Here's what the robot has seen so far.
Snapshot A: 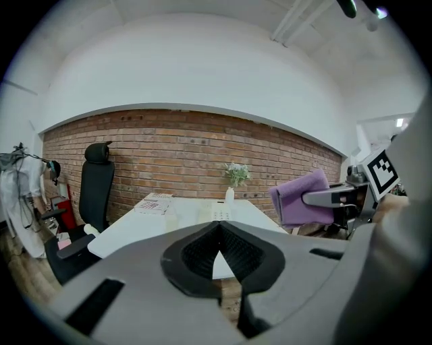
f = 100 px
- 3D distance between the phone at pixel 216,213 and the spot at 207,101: 69.3cm
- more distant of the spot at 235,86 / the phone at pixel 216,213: the spot at 235,86
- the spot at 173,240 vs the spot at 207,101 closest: the spot at 173,240
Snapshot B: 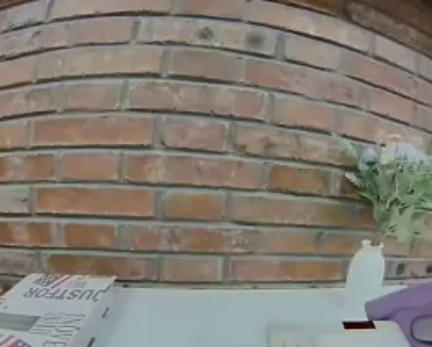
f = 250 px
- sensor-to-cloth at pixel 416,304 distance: 16.8cm
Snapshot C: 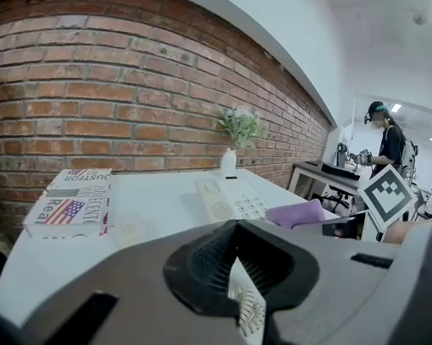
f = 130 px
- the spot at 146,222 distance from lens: 25.8cm
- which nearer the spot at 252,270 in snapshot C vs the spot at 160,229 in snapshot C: the spot at 252,270 in snapshot C
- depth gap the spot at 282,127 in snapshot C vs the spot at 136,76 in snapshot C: 50.5cm
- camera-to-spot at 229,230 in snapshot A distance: 8.7cm
